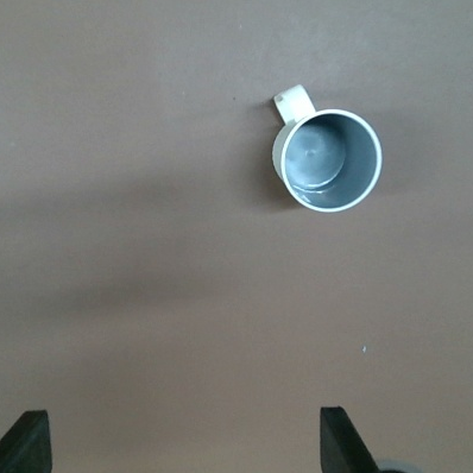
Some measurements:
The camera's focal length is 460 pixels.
How much do the fingers need to go left or right to get in line with the mug at x=328, y=161? Use meters. Round it. -> right 0.12 meters
From the tips of the fingers, how far forward along the approach axis is the mug at x=328, y=161? Use meters. Round it. -> 0.30 meters
Seen from my wrist camera, is the mug at x=328, y=161 above or below my line, and how far? Use meters. Round it. -> up 0.11 meters
